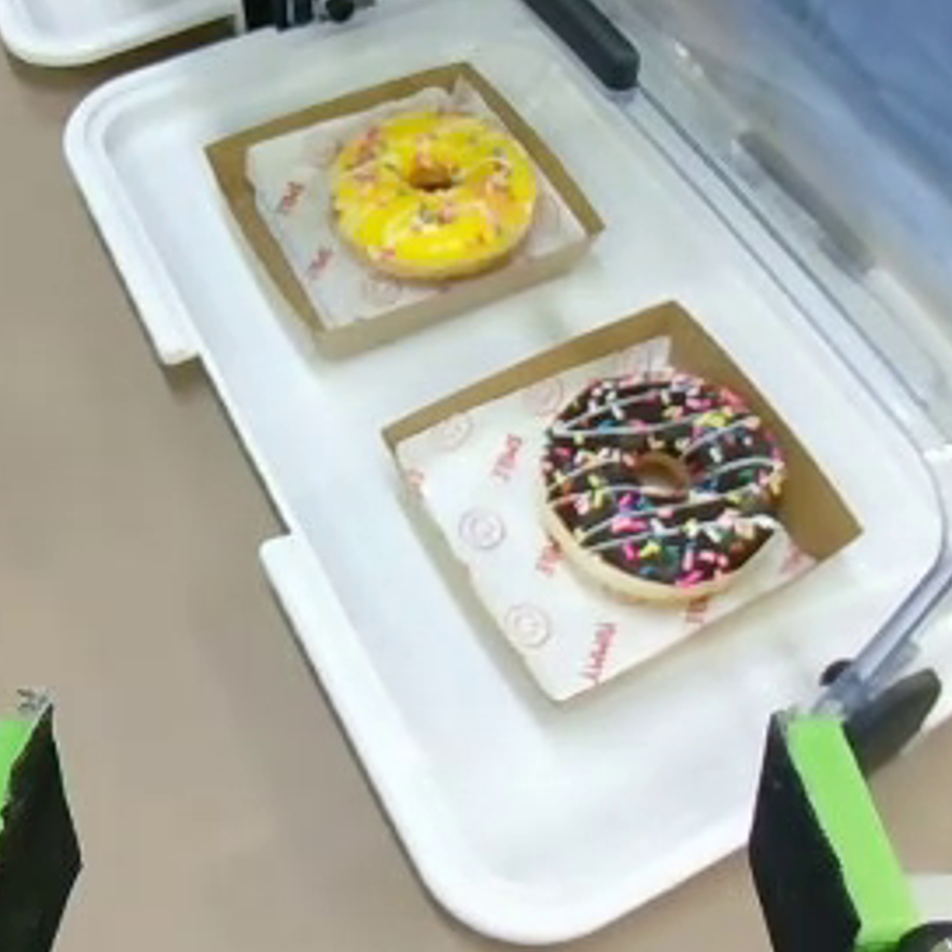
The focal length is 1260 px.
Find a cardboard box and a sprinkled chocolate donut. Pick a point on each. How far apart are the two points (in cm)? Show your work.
Cardboard box: at (435, 299), depth ≈ 53.3 cm
Sprinkled chocolate donut: at (663, 474), depth ≈ 45.9 cm
Offset in the image plane ≈ 10.6 cm
Depth offset = 53.3 - 45.9 = 7.4 cm
Total distance = √(offset in the image plane² + depth offset²) = √(10.6² + 7.4²) = 12.9 cm
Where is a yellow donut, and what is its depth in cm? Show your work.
Pixel: (435, 190)
Edge pixels: (332, 206), (538, 186)
Apparent size = √((538 - 332)² + (206 - 186)²) = 207 px
Real size ≈ 9.2 cm
Distance = focal length × real size / apparent size = 1260 × 9.2 / 207 = 56.0 cm
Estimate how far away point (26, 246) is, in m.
0.593
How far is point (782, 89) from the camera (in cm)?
36.5
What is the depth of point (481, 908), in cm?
38.5
